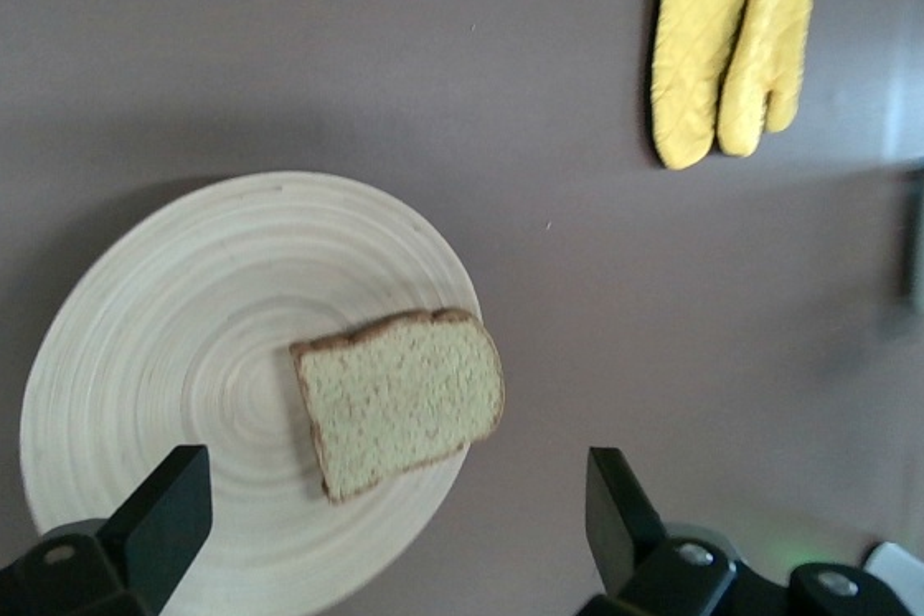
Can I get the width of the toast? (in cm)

14.5cm

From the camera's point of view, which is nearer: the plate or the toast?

the plate

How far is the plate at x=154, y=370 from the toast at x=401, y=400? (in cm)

16.6cm

